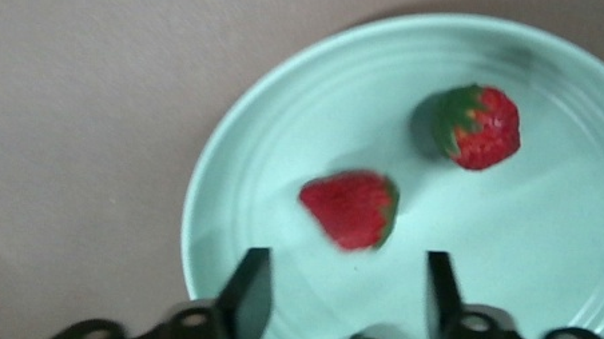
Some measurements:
- the small red strawberry located at (475, 128) above/below tool axis (wrist cam): 2.0 in up
- the round pale mint-green shallow plate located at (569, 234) lateral offset from jaws: 3.6 in right
- the small red strawberry located at (475, 128) lateral displacement from the jaws: 1.7 in right
